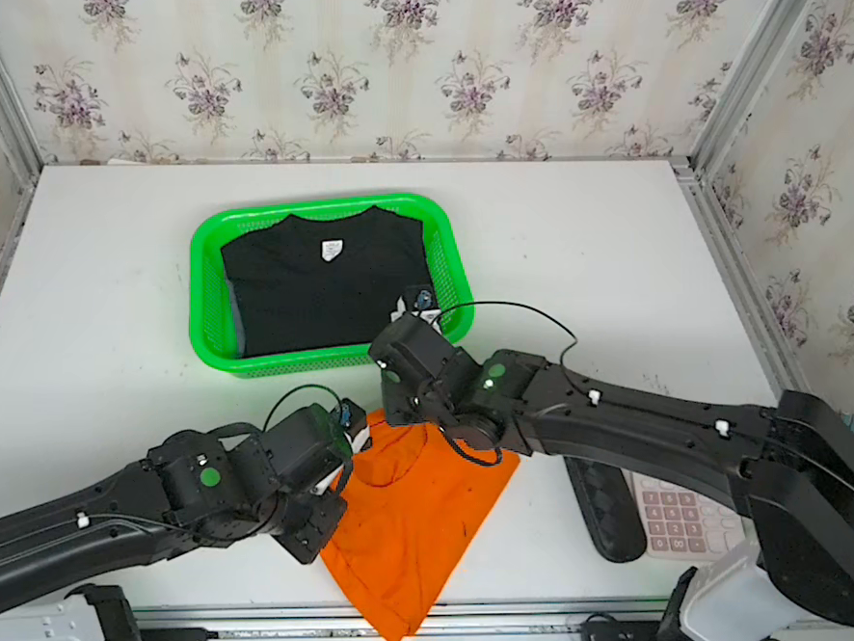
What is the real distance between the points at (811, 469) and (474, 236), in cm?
65.1
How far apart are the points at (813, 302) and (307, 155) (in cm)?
82.2
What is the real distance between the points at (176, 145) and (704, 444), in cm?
98.4
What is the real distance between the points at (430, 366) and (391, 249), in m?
0.416
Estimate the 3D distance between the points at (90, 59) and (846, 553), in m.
1.098
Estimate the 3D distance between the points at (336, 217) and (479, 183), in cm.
31.1
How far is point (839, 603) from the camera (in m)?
0.451
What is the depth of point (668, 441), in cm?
49.7
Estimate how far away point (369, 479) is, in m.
0.843
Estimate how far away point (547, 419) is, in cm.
56.2
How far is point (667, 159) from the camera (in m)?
1.267
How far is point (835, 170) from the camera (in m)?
0.978
